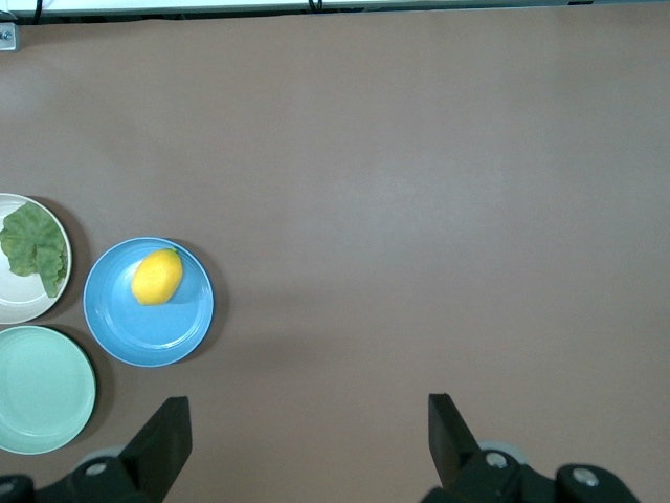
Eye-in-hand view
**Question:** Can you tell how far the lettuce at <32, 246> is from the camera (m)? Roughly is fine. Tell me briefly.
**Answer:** The z-distance from the camera to the lettuce at <32, 246> is 0.62 m.

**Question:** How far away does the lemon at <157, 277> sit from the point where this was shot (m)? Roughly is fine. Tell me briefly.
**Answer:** From the viewpoint of this photo, the lemon at <157, 277> is 0.57 m away.

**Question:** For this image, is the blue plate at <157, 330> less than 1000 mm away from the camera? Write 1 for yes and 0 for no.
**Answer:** 1

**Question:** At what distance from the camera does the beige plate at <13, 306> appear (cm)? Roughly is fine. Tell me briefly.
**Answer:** In this image, the depth of the beige plate at <13, 306> is roughly 62 cm.

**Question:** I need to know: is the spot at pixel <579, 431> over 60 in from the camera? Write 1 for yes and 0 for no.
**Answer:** 0

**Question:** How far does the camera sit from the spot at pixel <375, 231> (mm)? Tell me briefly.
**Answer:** From where the picture was taken, the spot at pixel <375, 231> is about 628 mm away.

